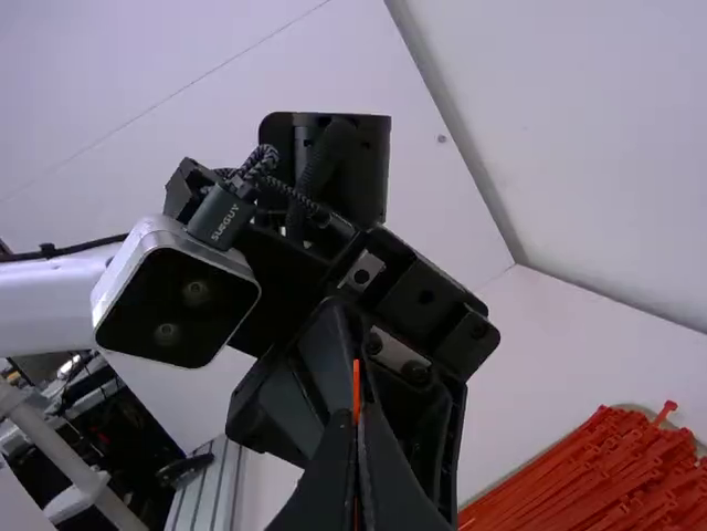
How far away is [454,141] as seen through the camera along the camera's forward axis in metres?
0.84

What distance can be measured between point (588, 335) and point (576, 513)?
0.903ft

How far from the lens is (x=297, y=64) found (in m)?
0.73

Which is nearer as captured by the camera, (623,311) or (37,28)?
(623,311)

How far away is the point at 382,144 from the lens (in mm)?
218

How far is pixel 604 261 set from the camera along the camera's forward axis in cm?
64.8

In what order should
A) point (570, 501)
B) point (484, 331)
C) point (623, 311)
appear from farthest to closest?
point (623, 311) → point (570, 501) → point (484, 331)

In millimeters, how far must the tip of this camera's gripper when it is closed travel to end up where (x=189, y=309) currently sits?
76

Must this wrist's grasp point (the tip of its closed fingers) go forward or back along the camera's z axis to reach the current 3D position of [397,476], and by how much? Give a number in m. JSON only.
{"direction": "back", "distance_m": 0.031}

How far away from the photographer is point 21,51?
66.0 centimetres

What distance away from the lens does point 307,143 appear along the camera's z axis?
21.8 cm

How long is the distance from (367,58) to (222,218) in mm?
711

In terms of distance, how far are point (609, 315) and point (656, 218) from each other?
169 millimetres

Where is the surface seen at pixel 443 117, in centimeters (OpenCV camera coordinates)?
(16.8, -28.9, 81.9)

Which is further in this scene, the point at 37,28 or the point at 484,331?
the point at 37,28

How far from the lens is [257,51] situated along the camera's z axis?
28.29 inches

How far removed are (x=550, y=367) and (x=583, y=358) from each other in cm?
4.3

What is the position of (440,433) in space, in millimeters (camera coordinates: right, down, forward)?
(28, 52, 140)

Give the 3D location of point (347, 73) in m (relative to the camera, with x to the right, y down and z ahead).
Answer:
(-0.013, -0.344, 0.754)

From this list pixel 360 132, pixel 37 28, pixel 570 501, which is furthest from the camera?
pixel 37 28

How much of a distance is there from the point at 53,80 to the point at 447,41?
2.072 ft

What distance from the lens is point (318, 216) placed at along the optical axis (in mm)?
204

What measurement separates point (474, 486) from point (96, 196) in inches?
28.26

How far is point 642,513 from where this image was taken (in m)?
0.37

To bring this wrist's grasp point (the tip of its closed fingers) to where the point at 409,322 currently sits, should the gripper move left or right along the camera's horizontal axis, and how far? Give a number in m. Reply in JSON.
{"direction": "right", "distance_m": 0.021}

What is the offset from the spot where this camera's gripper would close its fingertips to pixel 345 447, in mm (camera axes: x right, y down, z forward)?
(-2, -5, -22)

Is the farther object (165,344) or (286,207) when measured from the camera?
(286,207)
